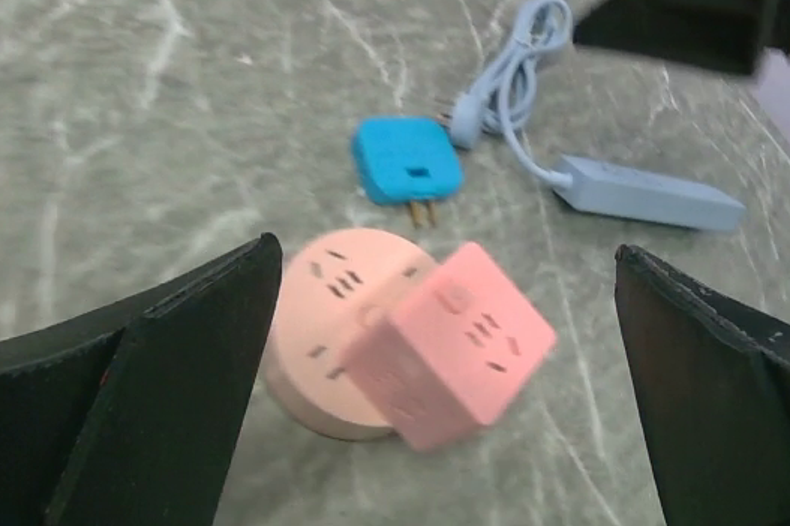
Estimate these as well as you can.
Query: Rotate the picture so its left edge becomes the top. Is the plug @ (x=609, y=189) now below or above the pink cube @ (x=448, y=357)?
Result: Below.
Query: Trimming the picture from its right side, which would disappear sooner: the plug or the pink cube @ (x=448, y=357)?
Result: The plug.
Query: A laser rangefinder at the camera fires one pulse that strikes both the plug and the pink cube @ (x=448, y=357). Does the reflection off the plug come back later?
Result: Yes.
